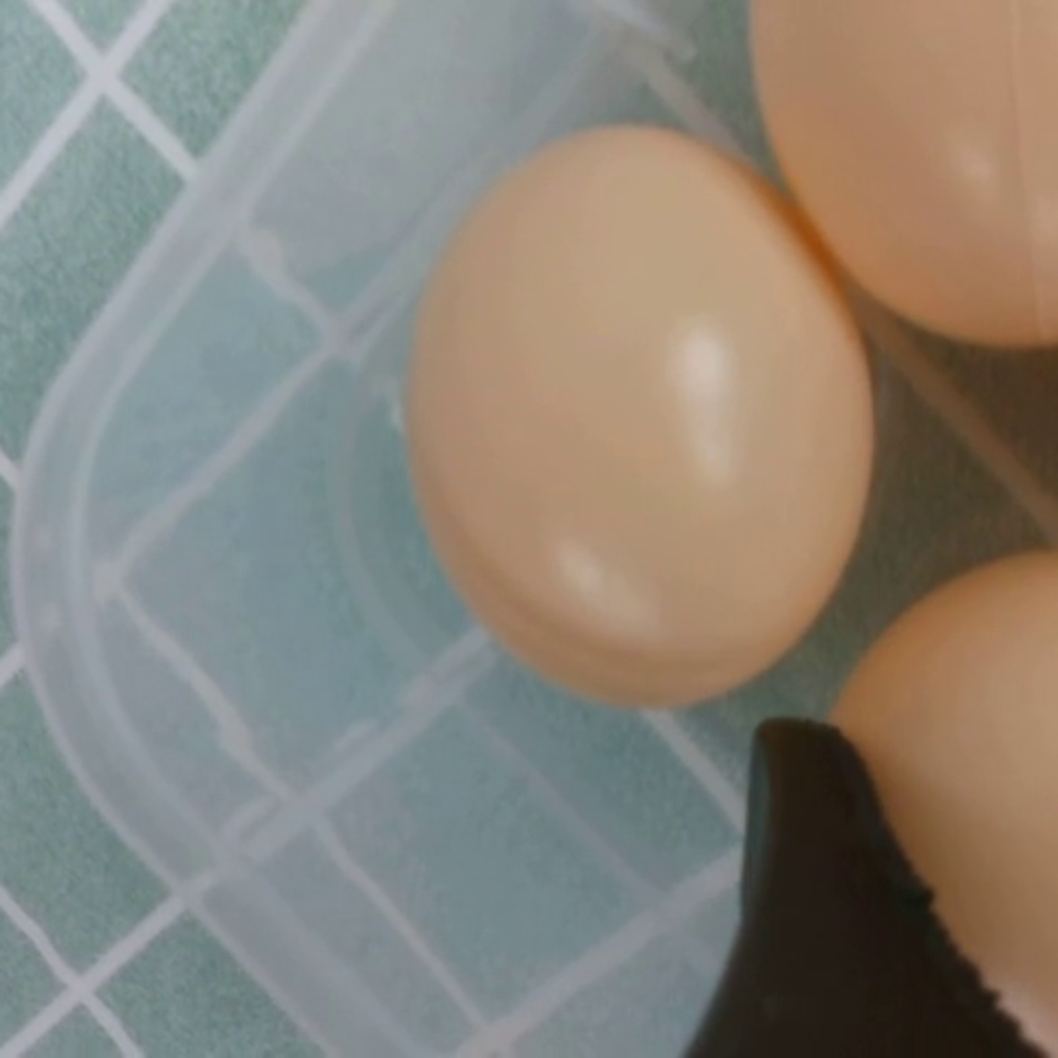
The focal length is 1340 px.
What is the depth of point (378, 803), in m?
0.174
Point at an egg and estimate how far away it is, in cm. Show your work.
Location: (642, 417)
Edges: (487, 195), (787, 646)
Size in pixels = √((787 - 487)² + (646 - 195)²) = 542 px
True size ≈ 4.5 cm
Distance from the camera = focal length × true size / size in pixels = 1340 × 4.5 / 542 = 11.1 cm
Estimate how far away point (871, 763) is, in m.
0.109
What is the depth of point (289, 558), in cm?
16.9
